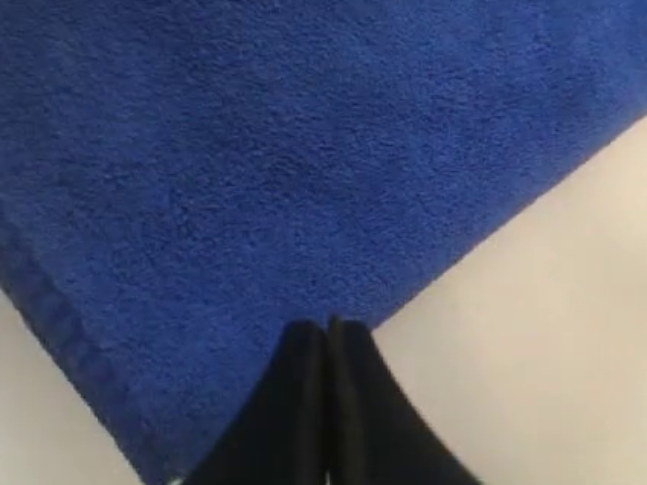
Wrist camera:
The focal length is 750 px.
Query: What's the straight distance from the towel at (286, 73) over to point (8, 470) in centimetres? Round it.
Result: 10
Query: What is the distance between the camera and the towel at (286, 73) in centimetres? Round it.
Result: 15
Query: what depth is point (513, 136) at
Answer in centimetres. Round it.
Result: 19
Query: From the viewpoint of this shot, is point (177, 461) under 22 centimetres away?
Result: Yes.
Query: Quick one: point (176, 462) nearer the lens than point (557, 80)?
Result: Yes.
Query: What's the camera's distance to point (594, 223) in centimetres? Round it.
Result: 22
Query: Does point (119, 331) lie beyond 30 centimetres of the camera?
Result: No.
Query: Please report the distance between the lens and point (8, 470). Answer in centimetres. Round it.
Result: 16
